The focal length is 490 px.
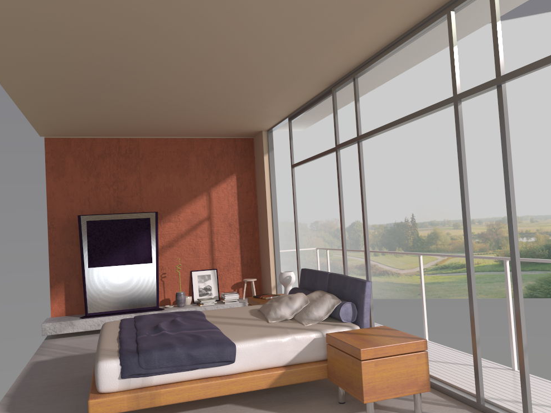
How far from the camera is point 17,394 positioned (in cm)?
484

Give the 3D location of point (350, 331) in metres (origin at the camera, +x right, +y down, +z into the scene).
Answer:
(0.63, 1.06, 4.18)

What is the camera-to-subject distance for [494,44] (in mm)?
3469

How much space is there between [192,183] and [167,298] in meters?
2.01

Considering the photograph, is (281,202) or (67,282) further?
(281,202)

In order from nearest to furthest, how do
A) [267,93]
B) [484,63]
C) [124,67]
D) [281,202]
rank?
[124,67]
[267,93]
[484,63]
[281,202]

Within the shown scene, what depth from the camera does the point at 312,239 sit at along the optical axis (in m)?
25.8

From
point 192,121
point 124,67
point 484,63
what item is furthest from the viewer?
point 484,63

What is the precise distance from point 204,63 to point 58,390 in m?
3.54

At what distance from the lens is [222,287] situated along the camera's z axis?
8.71 meters

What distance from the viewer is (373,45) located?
471 centimetres

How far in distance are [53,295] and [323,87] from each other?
17.5 ft

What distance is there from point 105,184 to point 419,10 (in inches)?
234

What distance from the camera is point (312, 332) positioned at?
4.24 meters

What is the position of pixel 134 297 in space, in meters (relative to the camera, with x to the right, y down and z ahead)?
(-2.22, 1.44, 7.80)

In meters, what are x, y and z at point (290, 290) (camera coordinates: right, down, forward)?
(0.18, 1.00, 5.89)

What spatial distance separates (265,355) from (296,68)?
2968 millimetres

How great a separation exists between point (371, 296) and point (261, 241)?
12.2 ft

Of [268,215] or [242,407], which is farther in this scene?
[268,215]

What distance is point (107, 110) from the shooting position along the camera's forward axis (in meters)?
6.54

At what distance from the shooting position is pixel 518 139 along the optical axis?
22295 mm

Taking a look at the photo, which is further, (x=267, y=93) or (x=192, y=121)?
(x=192, y=121)

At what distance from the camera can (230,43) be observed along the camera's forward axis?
447 centimetres
